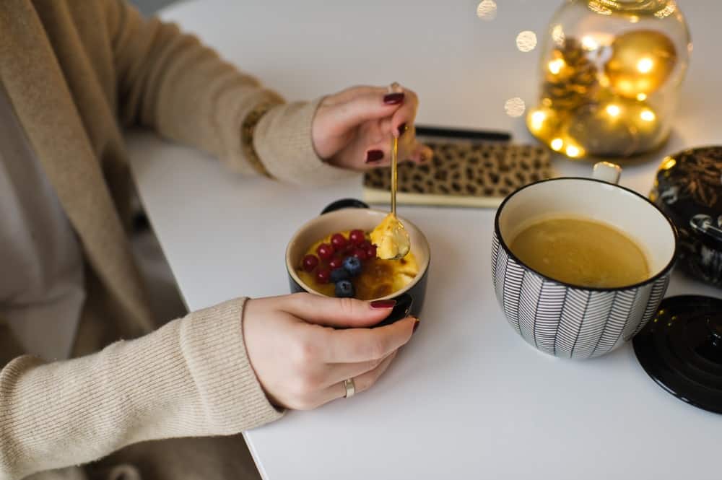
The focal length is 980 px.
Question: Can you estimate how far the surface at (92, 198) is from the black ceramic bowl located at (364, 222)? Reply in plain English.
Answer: Going straight from the black ceramic bowl located at (364, 222) to the surface at (92, 198) covers 264 mm.

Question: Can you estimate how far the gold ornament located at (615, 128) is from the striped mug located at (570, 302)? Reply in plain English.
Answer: Going straight from the striped mug located at (570, 302) to the gold ornament located at (615, 128) covers 307 mm.

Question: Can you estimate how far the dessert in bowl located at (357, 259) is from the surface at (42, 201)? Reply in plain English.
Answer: Going straight from the surface at (42, 201) to the dessert in bowl located at (357, 259) covers 327 mm.

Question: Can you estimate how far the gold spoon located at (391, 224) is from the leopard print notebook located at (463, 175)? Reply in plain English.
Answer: Going straight from the leopard print notebook located at (463, 175) to the gold spoon located at (391, 224) covers 164 mm.

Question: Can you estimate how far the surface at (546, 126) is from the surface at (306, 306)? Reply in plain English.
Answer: Going straight from the surface at (306, 306) to the surface at (546, 126) covers 355 mm.

